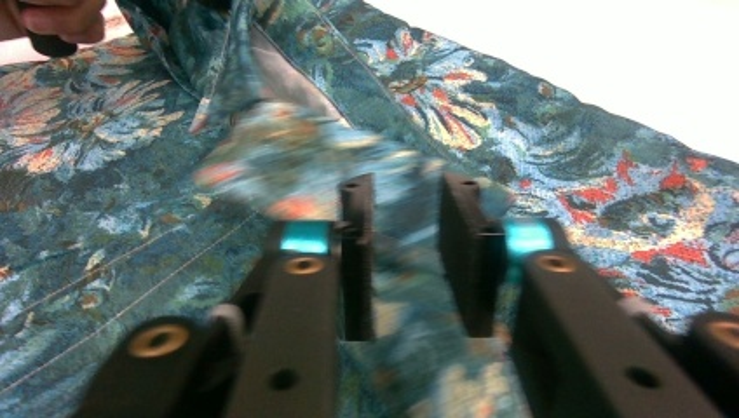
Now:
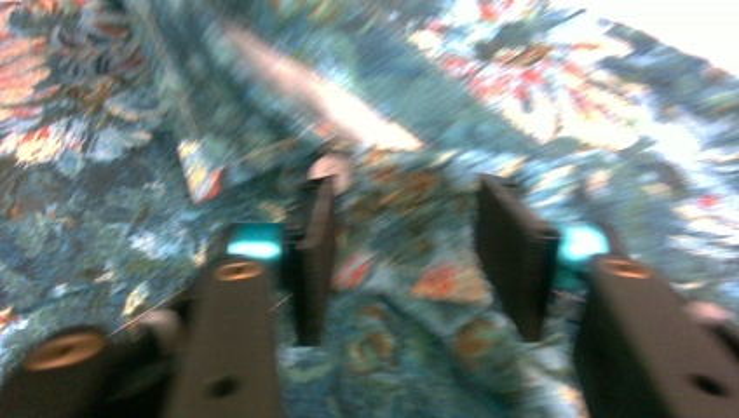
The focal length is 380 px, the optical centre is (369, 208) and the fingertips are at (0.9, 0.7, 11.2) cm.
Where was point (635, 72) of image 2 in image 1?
[487, 94]
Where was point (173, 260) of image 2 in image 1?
[126, 234]
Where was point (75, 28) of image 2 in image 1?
[83, 79]
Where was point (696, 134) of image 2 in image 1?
[525, 137]
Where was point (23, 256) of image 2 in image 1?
[22, 234]
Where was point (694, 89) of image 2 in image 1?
[527, 104]
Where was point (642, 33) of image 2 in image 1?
[496, 65]
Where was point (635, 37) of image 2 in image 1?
[492, 67]
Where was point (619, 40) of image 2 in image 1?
[479, 71]
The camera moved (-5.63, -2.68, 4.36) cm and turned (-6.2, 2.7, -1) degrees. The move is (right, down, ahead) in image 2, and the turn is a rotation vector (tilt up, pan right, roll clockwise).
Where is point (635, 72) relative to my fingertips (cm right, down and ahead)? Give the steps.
Match in image 1: (487, 94)
Lens distortion: small
Without the rotation = (487, 94) rotated by (6.2, -2.7, 1) degrees = (474, 51)
Shift in x = 474 - 635 = -161 px
Pixels from centre = 474 - 369 = 105 px
Depth = (focal length · move right - pixels from centre · move ahead) / shift = (380 · (-5.63) - 105 · 4.36) / (-161) = (-2139.4 - 457.8) / (-161) = -2597.2 / (-161) = 16.1 cm
Right of the camera = (x - centre x) · depth / focal length = (635 - 369) · 16.1 / 380 = 11.3 cm
Down from the camera = (y - centre y) · depth / focal length = (72 - 208) · 16.1 / 380 = -5.8 cm
From the fingertips = (right, down, depth) - fingertips = (11.3, -5.8, 16.1) - (0.9, 0.7, 11.2) = (10.4, -6.5, 4.9) cm
If I closed now, would that point be between the fingertips? no
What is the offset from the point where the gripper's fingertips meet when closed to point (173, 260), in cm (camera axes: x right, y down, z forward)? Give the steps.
Match in image 1: (126, 234)
Lens distortion: small
Without the rotation = (126, 234) rotated by (6.2, -2.7, 1) degrees = (100, 188)
Shift in x = 100 - 173 = -73 px
Pixels from centre = 100 - 369 = -269 px
Depth = (focal length · move right - pixels from centre · move ahead) / shift = (380 · (-5.63) - (-269) · 4.36) / (-73) = (-2139.4 - (-1172.84)) / (-73) = -966.56 / (-73) = 13.2 cm
Right of the camera = (x - centre x) · depth / focal length = (173 - 369) · 13.2 / 380 = -6.8 cm
Down from the camera = (y - centre y) · depth / focal length = (260 - 208) · 13.2 / 380 = 1.8 cm
From the fingertips = (right, down, depth) - fingertips = (-6.8, 1.8, 13.2) - (0.9, 0.7, 11.2) = (-7.7, 1.1, 2.0) cm
If I closed now, would that point be between the fingertips? no
